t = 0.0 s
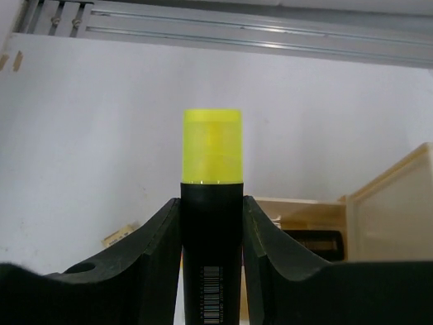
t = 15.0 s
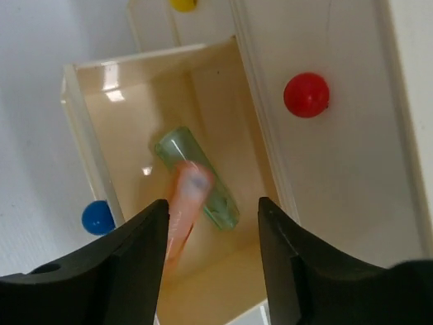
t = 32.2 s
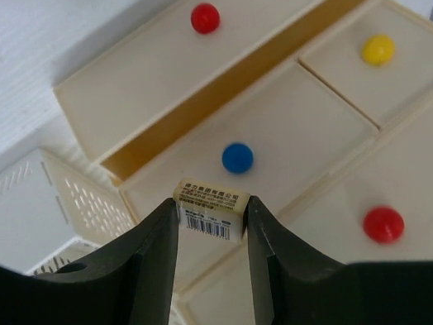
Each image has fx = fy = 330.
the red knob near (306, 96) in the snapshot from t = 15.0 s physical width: 1.9 cm
